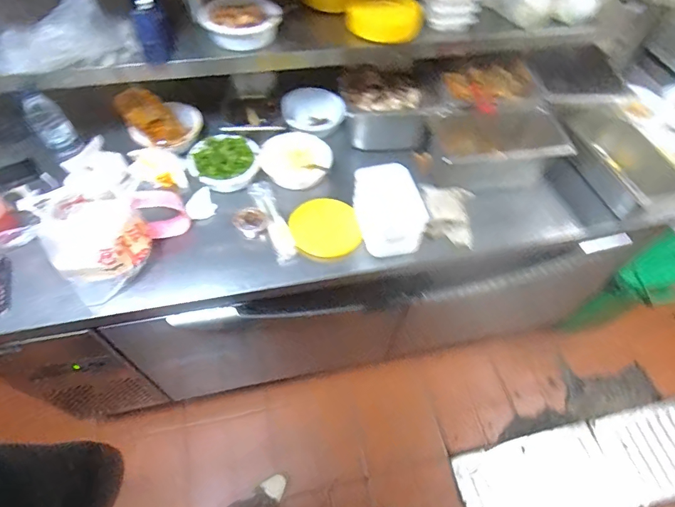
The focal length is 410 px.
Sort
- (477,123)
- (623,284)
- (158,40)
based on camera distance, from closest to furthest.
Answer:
(158,40) → (477,123) → (623,284)

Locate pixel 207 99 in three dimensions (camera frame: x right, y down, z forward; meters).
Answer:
(-0.348, -0.411, 1.136)

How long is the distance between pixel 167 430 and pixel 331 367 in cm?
63.2

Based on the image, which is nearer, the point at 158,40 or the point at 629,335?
the point at 158,40

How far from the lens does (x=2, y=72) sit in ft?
3.091

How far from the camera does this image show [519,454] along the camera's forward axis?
145.5cm

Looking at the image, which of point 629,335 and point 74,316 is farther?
point 629,335

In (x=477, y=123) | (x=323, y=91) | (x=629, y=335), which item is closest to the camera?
(x=477, y=123)

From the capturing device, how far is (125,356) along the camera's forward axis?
1.035 meters

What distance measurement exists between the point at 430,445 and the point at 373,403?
0.830ft

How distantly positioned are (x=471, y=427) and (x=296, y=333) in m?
0.751

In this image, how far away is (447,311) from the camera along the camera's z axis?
155.4 centimetres

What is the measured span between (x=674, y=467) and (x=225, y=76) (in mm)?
2004

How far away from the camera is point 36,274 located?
975mm

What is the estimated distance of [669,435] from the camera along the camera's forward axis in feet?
5.038

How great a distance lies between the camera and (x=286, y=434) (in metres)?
1.492

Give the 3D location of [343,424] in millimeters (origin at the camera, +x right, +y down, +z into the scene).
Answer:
(22, 642, 1510)

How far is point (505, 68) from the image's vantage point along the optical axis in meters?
1.192

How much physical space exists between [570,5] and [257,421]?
1.628 m

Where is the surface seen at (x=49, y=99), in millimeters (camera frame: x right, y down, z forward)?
(-668, -356, 987)

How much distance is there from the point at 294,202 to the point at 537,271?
2.202 feet

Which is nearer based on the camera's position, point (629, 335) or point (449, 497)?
point (449, 497)

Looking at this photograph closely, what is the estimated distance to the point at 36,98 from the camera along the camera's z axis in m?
0.971
